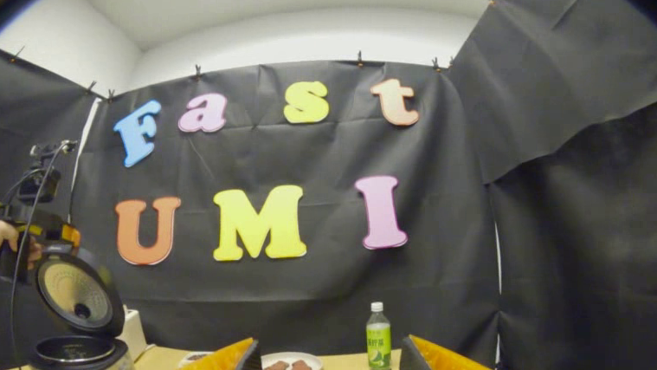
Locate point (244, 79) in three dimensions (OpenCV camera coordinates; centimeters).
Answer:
(-38.1, -57.7, 118.3)

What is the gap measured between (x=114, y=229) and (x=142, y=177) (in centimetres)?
27.6

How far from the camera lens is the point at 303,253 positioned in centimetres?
96.5

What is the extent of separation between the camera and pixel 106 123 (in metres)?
1.056

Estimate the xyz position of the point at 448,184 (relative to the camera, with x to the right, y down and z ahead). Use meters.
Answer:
(0.473, -0.019, 1.036)

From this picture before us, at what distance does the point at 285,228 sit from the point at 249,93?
2.300ft

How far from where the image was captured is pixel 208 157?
1.062m

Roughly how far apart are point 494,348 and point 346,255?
76.9 cm

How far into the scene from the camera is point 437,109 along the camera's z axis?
114.5cm

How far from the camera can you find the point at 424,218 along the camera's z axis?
39.59 inches

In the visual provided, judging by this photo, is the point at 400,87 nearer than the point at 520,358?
No

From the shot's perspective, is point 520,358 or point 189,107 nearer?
point 520,358

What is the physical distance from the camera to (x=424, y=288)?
2.965 feet

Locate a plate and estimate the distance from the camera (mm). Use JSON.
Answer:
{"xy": [291, 368], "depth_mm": 577}

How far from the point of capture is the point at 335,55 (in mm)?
1307

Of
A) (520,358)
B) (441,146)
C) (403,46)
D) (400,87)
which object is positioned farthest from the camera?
(403,46)

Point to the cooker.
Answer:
(82, 359)

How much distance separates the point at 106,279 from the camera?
1.259 feet

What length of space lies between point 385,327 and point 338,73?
1.198m
